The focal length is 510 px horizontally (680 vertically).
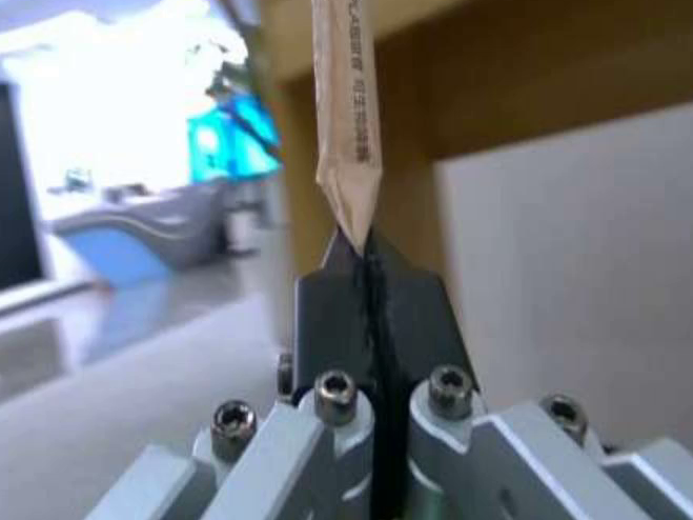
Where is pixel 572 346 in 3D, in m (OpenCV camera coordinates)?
(0.441, 0.128, 1.031)

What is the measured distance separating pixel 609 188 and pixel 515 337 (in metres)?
0.290

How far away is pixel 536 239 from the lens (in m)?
1.042

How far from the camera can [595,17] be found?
0.717m

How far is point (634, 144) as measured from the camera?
0.914 m

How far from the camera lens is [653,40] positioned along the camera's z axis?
698 millimetres

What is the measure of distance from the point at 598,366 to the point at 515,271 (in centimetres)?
20.4

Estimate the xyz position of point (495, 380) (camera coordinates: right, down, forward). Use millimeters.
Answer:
(324, 198, 1141)

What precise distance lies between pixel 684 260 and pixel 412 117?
49.0 cm

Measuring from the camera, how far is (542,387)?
1078 millimetres

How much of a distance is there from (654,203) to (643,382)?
24.5 centimetres

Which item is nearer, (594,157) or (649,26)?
(649,26)

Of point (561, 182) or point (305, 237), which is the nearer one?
point (305, 237)

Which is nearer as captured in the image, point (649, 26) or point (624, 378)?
point (649, 26)

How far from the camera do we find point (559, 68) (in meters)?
0.783

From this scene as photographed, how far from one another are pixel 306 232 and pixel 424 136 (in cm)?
37.6

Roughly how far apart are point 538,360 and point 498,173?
0.985ft

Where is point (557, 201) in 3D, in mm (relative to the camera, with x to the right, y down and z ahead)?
(403, -84, 1007)

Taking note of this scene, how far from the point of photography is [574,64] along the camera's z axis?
771 mm

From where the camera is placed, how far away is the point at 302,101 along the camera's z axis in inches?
26.62

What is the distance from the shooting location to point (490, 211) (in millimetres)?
1094
